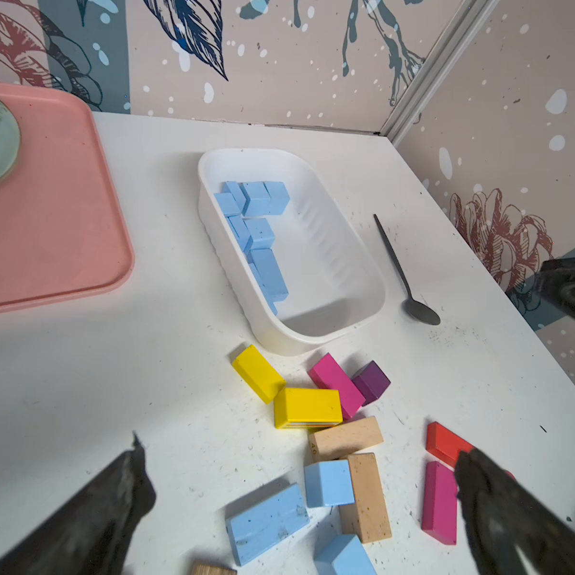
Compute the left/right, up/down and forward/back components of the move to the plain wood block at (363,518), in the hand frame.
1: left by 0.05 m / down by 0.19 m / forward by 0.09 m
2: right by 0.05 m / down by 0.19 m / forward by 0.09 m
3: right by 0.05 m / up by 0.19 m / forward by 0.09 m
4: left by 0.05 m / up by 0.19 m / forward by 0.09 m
2
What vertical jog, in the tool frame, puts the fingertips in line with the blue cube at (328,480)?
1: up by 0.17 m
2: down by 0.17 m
2
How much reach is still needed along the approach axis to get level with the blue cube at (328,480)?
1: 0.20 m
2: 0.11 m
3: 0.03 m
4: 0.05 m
2
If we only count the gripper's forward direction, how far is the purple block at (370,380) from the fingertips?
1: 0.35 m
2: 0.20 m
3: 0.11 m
2
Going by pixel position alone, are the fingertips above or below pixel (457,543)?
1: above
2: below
1
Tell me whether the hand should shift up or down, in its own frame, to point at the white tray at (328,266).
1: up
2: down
2
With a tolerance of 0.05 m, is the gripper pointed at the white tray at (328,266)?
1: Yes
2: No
2
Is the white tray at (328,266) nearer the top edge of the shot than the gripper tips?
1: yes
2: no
1
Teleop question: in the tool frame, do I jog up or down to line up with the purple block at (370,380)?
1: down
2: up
1
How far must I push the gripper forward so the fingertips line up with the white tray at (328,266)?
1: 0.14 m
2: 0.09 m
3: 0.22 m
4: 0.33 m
4
